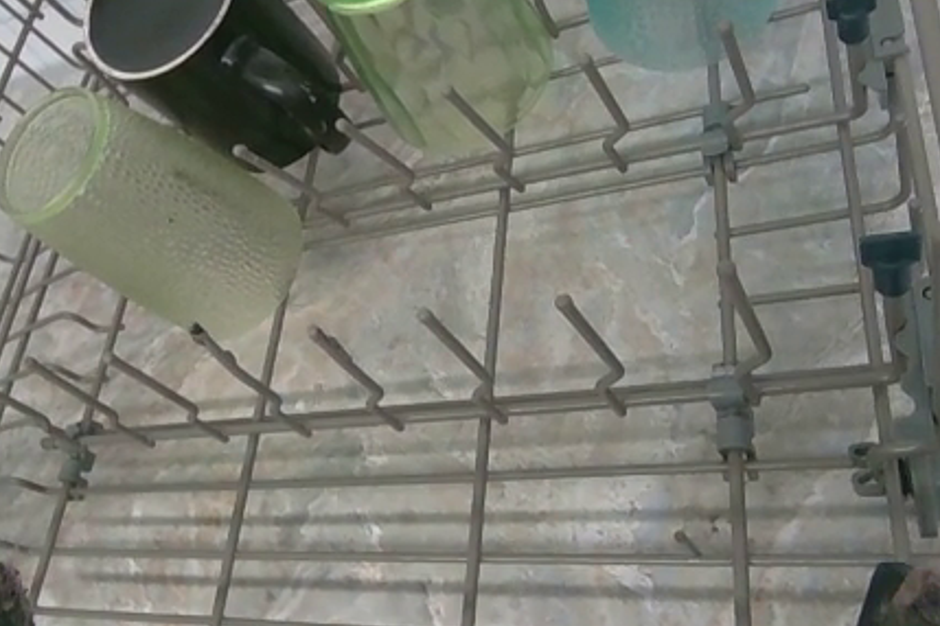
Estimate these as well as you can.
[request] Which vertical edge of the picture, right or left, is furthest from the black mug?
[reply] right
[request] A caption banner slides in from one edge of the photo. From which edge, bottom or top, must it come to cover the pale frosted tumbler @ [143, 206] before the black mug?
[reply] bottom
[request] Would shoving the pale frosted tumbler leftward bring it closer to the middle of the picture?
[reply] no
